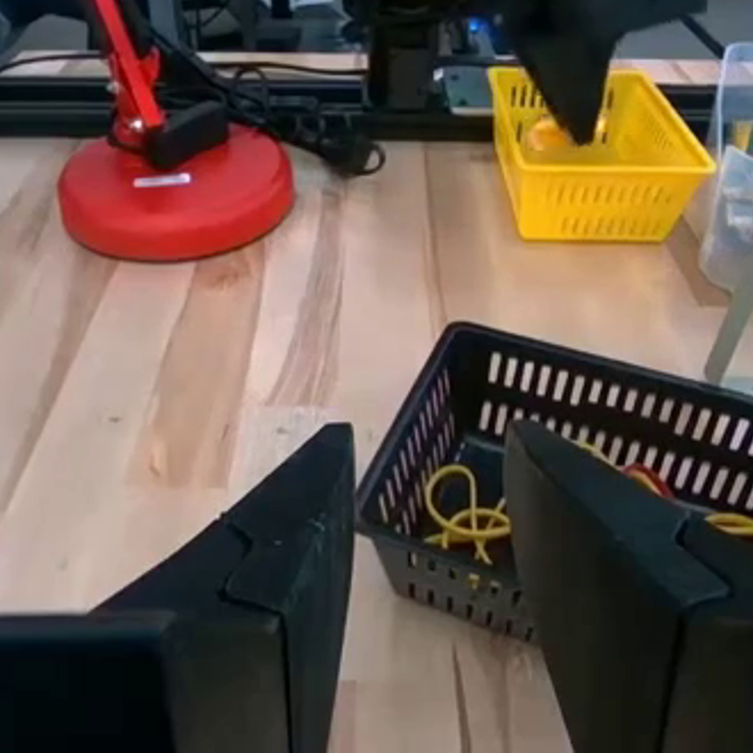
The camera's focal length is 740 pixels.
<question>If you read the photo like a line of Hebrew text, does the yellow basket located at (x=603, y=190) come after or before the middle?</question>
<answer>before</answer>
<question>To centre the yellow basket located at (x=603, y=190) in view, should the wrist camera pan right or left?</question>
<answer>right</answer>
